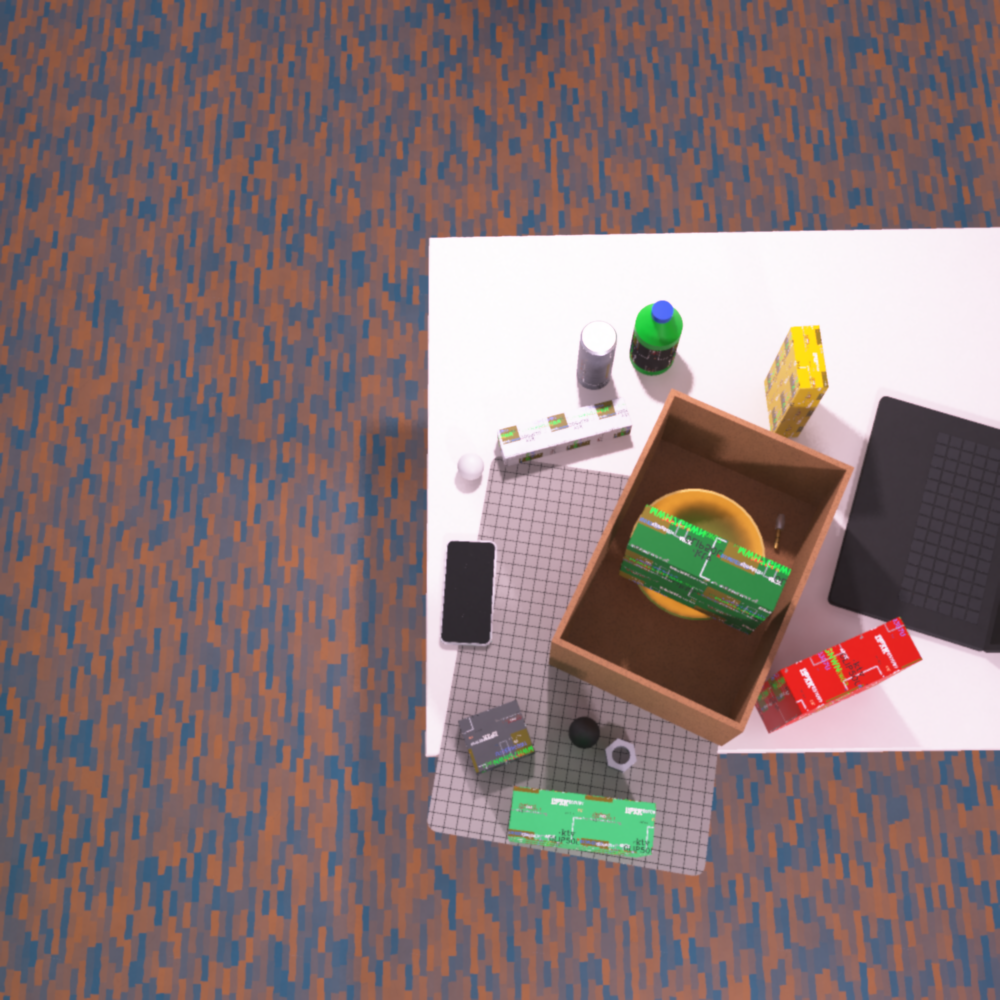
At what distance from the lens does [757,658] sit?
1.622 meters

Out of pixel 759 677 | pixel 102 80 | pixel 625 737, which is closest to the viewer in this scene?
pixel 759 677

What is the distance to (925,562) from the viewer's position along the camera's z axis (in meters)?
1.709

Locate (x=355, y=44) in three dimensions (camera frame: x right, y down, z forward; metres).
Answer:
(-0.338, -1.064, 2.832)

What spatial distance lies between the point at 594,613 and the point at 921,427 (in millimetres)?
555

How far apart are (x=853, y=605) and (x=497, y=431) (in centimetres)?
55.8

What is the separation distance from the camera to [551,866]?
7.469ft

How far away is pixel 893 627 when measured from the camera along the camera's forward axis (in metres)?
1.484

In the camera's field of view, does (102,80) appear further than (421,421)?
Yes

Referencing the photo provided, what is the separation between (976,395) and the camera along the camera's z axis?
1.796m

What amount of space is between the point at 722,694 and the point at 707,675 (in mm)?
33

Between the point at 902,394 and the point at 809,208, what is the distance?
3.326 feet

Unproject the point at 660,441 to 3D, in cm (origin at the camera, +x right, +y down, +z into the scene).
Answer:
(23.5, -8.6, 177.8)

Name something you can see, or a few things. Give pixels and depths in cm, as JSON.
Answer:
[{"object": "nut", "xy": [629, 750], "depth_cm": 162.9}, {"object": "box", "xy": [496, 737], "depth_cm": 163.0}]

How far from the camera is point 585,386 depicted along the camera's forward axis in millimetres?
1800

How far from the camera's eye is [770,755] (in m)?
2.330

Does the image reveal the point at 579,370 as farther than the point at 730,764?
No

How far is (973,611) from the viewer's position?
1688 millimetres
